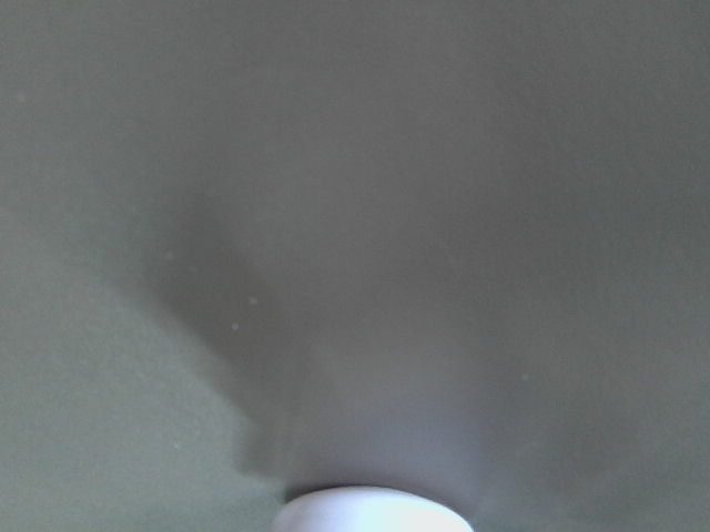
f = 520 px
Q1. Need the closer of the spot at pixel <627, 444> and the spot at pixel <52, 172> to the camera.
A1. spot at pixel <52, 172>

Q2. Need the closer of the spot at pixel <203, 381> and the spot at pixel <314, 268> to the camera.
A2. spot at pixel <314, 268>

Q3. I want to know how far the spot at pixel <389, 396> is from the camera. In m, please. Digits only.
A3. 0.102

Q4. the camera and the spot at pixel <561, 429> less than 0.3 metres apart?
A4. Yes.

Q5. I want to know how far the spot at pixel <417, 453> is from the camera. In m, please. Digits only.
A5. 0.119

